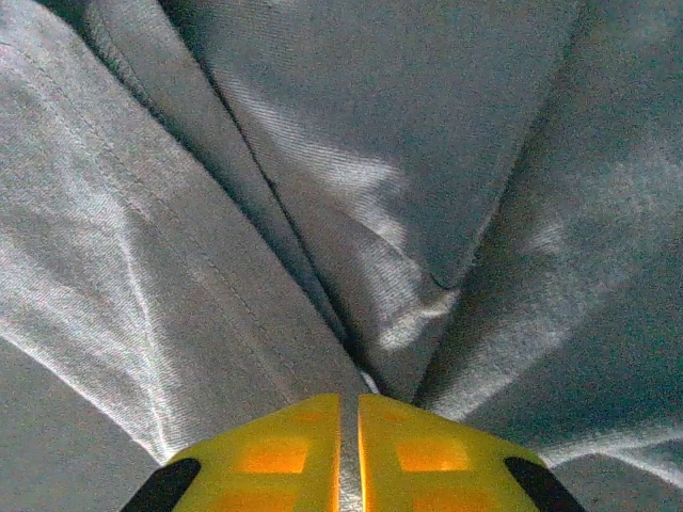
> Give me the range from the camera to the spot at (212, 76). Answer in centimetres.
11.0
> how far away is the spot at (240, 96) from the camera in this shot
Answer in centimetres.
10.9
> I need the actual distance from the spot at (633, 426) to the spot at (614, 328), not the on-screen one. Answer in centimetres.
2.5
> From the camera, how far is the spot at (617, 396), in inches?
3.9
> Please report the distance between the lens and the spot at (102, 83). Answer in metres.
0.105
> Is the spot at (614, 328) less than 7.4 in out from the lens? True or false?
true
